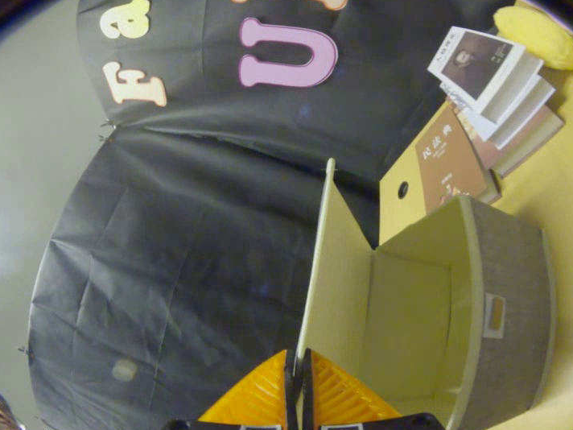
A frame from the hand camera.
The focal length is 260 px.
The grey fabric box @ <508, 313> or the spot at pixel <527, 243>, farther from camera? spot at pixel <527, 243>
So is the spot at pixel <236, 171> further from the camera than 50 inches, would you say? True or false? False
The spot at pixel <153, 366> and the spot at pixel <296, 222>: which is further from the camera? spot at pixel <296, 222>
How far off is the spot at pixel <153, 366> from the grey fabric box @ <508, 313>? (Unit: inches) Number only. 35.1
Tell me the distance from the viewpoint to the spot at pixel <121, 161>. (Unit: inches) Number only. 39.3
